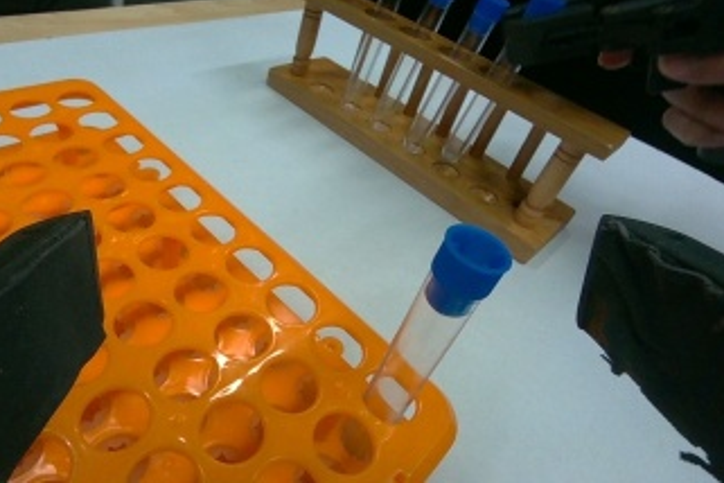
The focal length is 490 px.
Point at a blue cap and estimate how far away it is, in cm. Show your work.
Position in the image: (474, 258)
Opposite edges: (445, 314), (486, 232)
Apparent span = √((486 − 445)² + (314 − 232)²) = 92 px
True span ≈ 2.3 cm
Depth = focal length × true span ÷ apparent span = 490 × 2.3 ÷ 92 = 12.2 cm
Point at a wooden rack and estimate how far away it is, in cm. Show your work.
Position in the image: (481, 188)
Opposite edges: (305, 11), (561, 187)
Apparent span = √((561 − 305)² + (187 − 11)²) = 311 px
True span ≈ 21.3 cm
Depth = focal length × true span ÷ apparent span = 490 × 21.3 ÷ 311 = 33.6 cm
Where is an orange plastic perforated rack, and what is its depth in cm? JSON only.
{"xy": [215, 398], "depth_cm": 14.1}
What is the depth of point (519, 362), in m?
0.237
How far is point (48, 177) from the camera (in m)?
0.197
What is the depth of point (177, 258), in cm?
18.5
